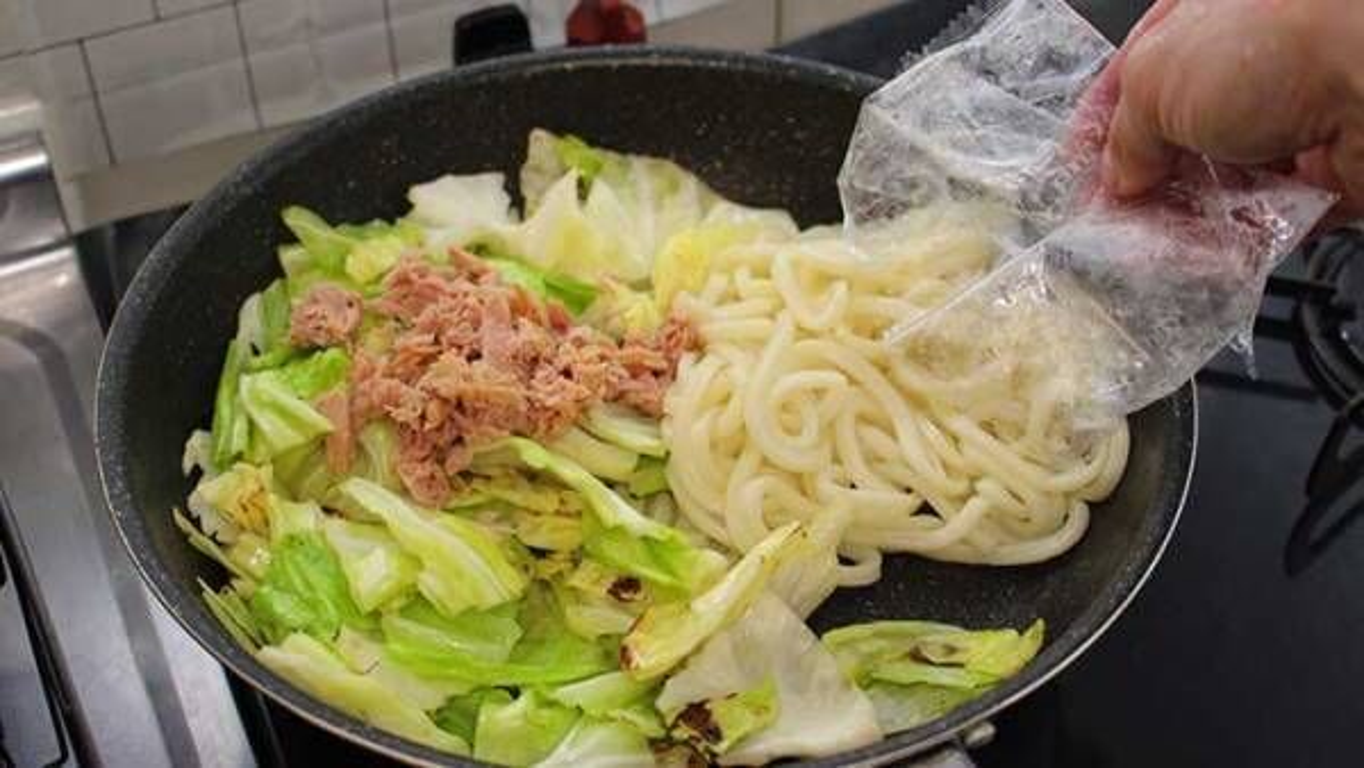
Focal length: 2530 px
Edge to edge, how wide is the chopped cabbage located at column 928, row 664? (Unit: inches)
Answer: 0.9 in
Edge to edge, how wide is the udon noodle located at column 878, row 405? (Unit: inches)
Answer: 4.6 in
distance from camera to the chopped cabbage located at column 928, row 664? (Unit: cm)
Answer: 59.0 cm
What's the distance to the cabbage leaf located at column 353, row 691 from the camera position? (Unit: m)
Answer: 0.558 m
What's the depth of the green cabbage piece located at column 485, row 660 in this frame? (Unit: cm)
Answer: 58.3 cm
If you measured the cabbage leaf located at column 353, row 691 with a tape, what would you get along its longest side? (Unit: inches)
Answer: 2.0 in
